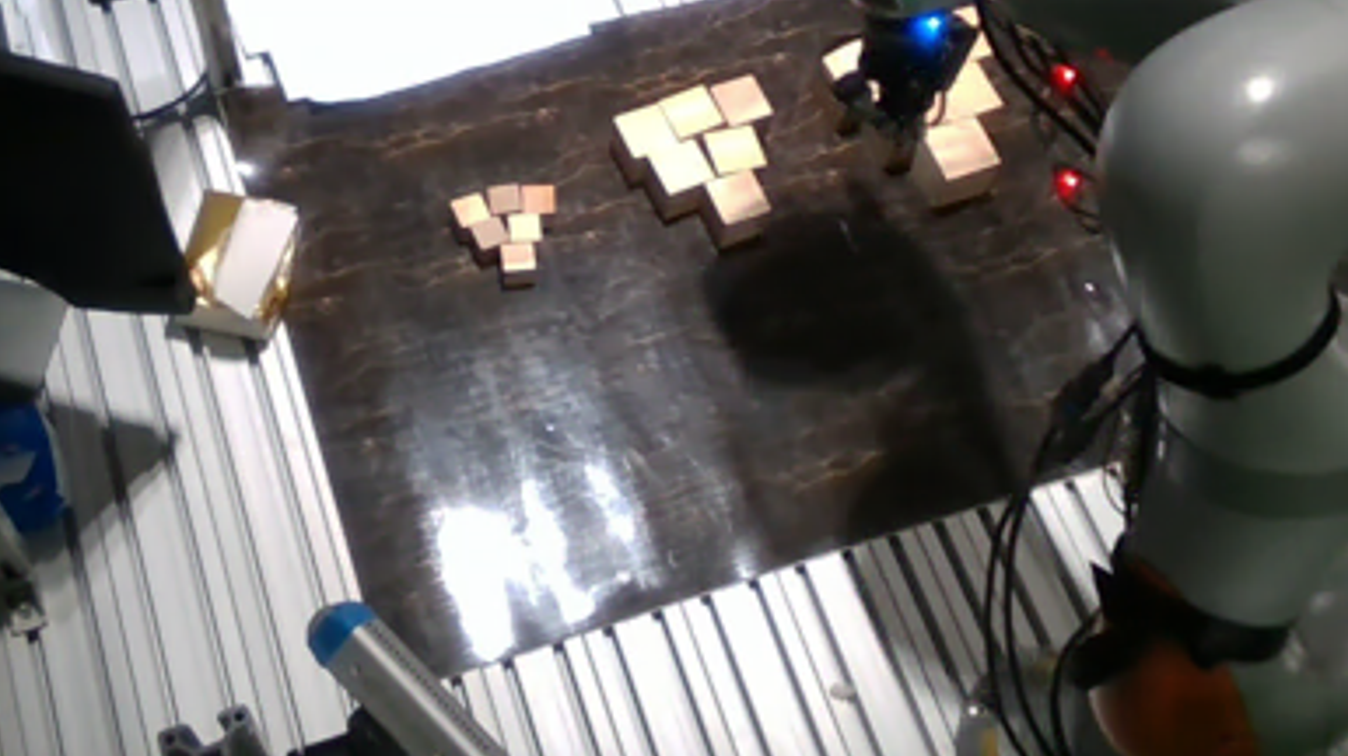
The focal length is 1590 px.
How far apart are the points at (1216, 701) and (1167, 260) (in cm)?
30.1
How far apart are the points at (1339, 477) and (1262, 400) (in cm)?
7.2
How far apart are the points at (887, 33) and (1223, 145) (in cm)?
48.4
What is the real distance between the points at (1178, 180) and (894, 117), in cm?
54.9
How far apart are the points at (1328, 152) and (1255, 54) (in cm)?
5.9
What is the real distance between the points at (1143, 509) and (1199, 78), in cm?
29.8
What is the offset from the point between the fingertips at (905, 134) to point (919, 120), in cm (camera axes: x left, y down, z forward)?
-0.8, -0.9, -2.4
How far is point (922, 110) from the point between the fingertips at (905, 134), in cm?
3.8
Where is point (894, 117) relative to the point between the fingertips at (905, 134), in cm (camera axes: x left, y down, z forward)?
1.5, -0.9, -4.5
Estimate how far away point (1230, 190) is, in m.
0.757
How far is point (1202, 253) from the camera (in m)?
0.776
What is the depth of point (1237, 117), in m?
0.754
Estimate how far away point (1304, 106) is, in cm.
75.2
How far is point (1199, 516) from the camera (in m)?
0.912
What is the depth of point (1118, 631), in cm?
96.6
